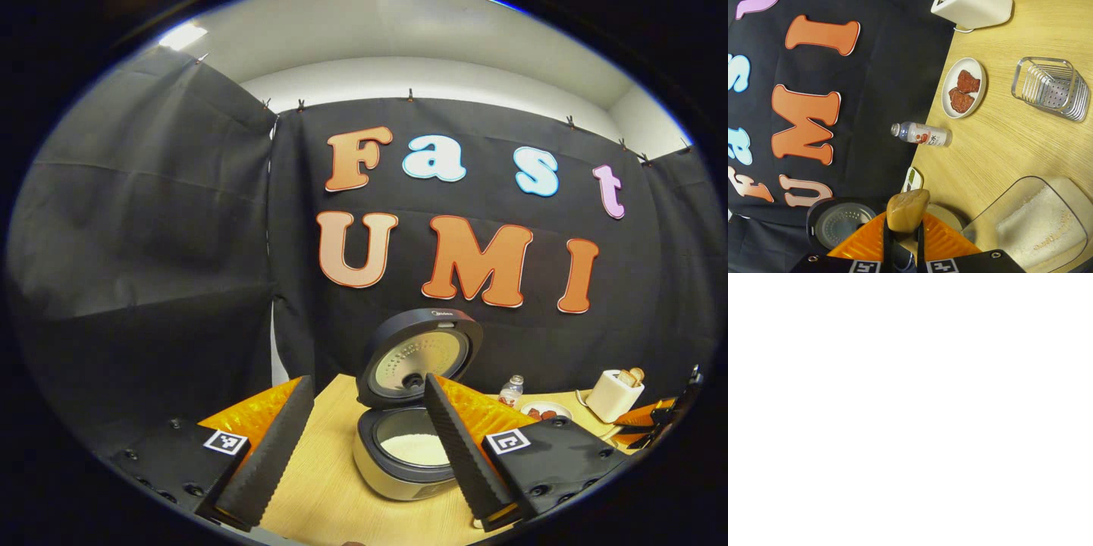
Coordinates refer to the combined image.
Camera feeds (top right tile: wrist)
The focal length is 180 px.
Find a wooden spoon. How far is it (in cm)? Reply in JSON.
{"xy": [906, 210], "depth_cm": 10.8}
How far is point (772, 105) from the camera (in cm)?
60.5
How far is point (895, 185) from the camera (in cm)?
92.0
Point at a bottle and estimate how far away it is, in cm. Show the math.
Position in the image: (922, 134)
Edges: (891, 129), (950, 139)
Apparent size = √((950 − 891)² + (139 − 129)²) = 60 px
Real size ≈ 18.7 cm
Depth = focal length × real size ÷ apparent size = 180 × 18.7 ÷ 60 = 56.1 cm
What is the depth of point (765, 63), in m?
0.526
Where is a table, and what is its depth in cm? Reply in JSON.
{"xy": [1034, 151], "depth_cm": 26.1}
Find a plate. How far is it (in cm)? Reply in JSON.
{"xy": [964, 87], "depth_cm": 50.6}
